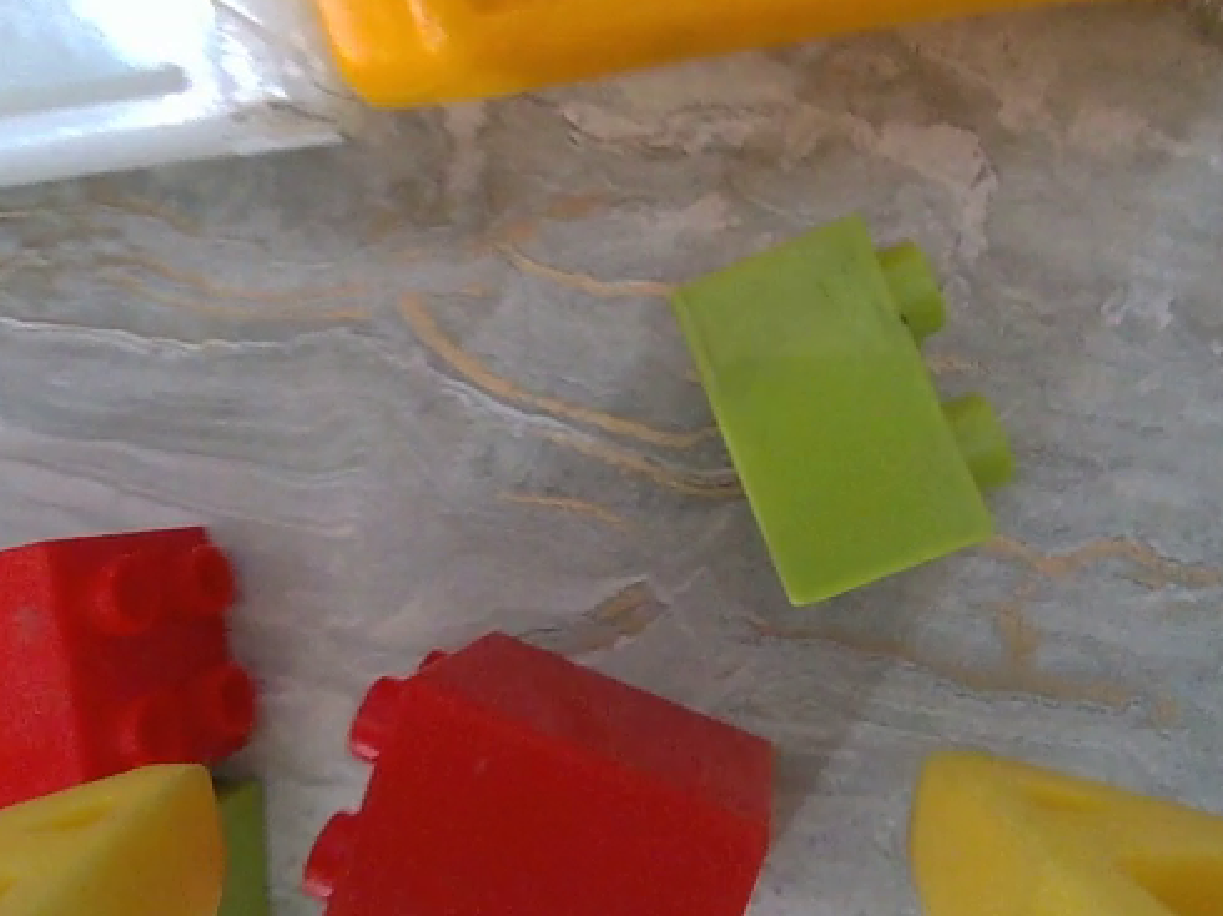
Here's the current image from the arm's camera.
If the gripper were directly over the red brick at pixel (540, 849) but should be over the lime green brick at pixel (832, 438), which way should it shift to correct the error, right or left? right
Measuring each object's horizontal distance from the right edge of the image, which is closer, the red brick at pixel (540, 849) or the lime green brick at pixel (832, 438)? the lime green brick
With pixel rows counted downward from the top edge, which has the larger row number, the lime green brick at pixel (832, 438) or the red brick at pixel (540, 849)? the red brick
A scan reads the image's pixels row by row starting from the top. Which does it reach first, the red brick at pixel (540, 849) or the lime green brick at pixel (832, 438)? the lime green brick
